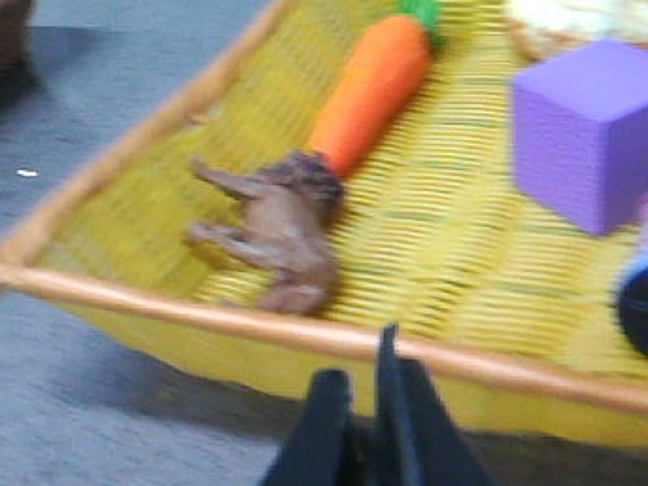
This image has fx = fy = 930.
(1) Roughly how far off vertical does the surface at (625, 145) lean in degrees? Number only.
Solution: 1
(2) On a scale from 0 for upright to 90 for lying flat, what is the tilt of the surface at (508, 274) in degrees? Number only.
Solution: 88
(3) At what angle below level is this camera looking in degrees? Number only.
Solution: 34
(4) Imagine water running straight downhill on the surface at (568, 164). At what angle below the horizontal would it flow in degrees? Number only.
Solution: 88
